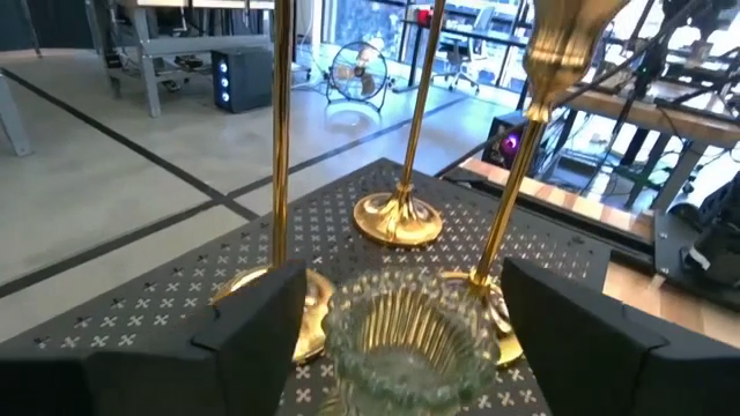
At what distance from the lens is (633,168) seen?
2.629 m

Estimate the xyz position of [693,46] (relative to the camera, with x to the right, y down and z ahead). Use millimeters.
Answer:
(1559, -803, 1802)

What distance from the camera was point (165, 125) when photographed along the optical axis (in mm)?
2799

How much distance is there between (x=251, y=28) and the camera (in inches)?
137.86

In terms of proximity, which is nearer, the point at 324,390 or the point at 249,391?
the point at 249,391

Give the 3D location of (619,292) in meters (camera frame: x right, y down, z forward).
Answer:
(0.323, 0.106, 0.485)

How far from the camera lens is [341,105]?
152.51 inches

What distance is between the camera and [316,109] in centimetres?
364.2

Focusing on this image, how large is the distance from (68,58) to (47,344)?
16.410 feet

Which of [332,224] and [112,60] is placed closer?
[332,224]

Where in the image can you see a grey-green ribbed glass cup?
[404,335]

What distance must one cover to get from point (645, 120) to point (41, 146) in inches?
127.00

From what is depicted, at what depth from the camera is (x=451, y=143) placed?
3.208 meters

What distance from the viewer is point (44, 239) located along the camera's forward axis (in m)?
1.595

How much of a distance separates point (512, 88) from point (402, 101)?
134.1 cm

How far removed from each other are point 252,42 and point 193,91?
2.472ft

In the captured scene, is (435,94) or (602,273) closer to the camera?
(602,273)

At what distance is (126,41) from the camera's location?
3.066 m
